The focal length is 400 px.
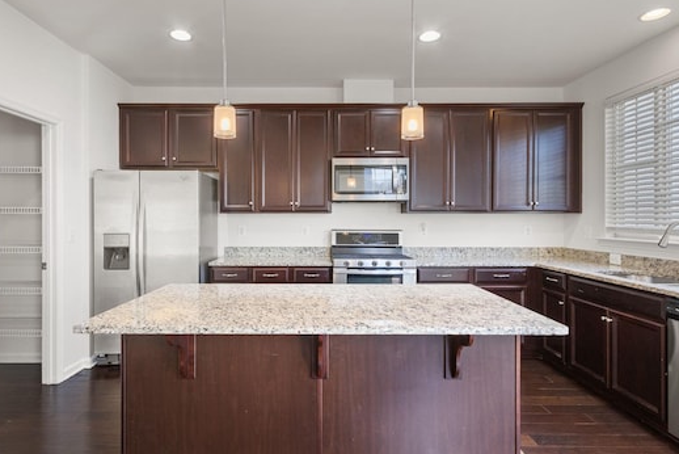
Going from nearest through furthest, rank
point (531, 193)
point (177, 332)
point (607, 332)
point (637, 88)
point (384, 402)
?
point (177, 332)
point (384, 402)
point (607, 332)
point (637, 88)
point (531, 193)

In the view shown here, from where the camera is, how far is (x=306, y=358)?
5.88ft

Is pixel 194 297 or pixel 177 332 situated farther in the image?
pixel 194 297

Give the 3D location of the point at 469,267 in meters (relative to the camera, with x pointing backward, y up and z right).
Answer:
(-3.94, -0.39, 1.25)

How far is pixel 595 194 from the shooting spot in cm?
406

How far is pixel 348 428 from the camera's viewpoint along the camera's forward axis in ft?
5.90

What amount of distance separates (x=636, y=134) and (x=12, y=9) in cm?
495

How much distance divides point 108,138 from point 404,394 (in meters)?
3.65

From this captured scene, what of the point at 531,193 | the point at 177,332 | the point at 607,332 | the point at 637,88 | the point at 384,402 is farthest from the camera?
the point at 531,193

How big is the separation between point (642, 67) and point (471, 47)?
1.42m

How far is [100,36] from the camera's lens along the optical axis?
3145mm

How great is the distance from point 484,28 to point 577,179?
6.61 ft

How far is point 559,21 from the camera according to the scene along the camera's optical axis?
3.05m

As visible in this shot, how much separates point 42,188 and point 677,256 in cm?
497

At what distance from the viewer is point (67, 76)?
333 cm

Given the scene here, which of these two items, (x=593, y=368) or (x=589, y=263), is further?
(x=589, y=263)

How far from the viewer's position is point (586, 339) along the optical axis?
10.6ft

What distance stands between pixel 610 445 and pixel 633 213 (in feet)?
6.82

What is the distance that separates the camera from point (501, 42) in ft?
11.1

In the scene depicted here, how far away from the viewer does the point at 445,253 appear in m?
4.50

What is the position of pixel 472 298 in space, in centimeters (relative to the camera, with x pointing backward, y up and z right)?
(-210, -37, 68)

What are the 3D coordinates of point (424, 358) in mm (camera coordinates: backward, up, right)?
(-1822, -590, 375)

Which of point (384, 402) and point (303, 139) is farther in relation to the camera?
point (303, 139)
